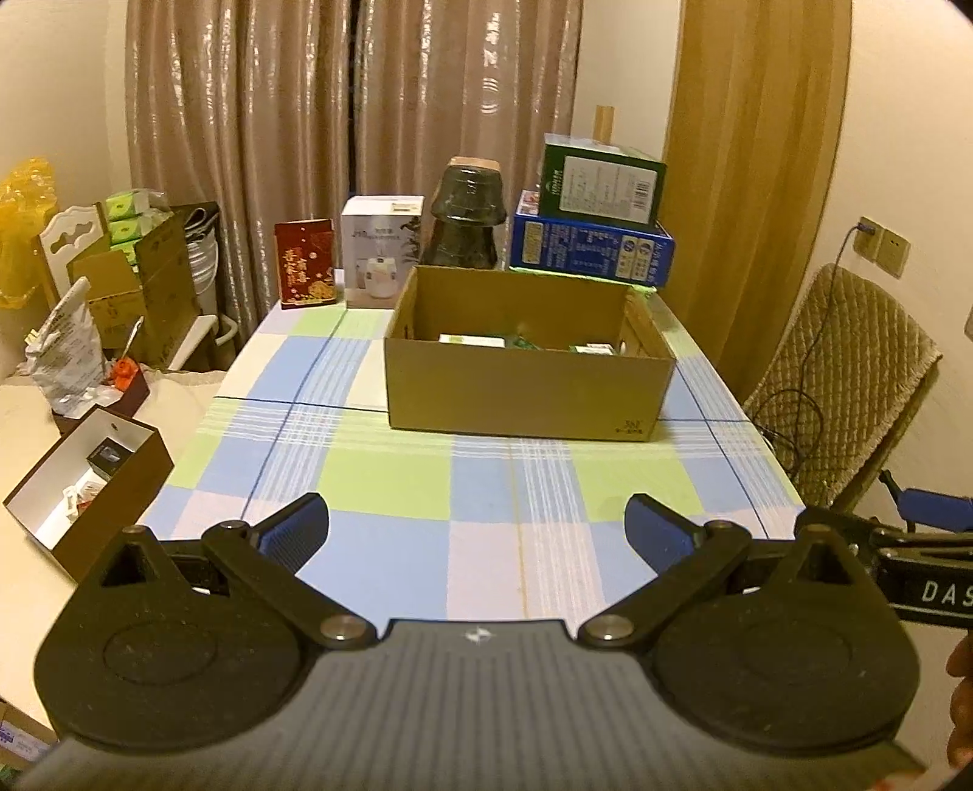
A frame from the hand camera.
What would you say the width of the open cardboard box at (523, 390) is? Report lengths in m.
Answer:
0.334 m
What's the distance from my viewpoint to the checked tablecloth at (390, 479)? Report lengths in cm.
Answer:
49.1 cm
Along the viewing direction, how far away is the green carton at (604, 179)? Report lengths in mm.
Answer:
661 mm
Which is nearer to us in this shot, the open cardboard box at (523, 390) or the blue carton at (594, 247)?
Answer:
the open cardboard box
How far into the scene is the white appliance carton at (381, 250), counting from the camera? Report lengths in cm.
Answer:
74.0 cm
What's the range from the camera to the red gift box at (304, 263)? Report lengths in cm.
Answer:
73.6 cm
